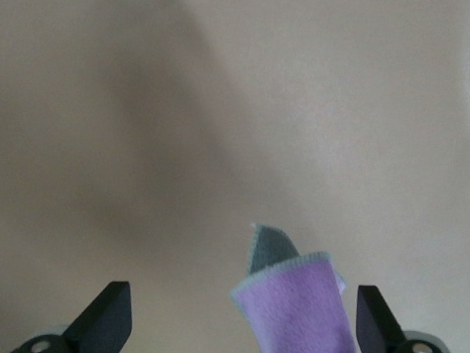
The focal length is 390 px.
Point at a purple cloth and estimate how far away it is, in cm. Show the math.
Pixel: (291, 304)
Edges: (260, 347), (345, 314)
Size in pixels = √((345 - 260)² + (347 - 314)²) = 91 px
Actual size ≈ 5.4 cm
Depth = focal length × actual size / size in pixels = 390 × 5.4 / 91 = 23.1 cm
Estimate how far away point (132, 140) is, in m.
0.477
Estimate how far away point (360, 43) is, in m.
0.459
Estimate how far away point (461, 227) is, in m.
0.626
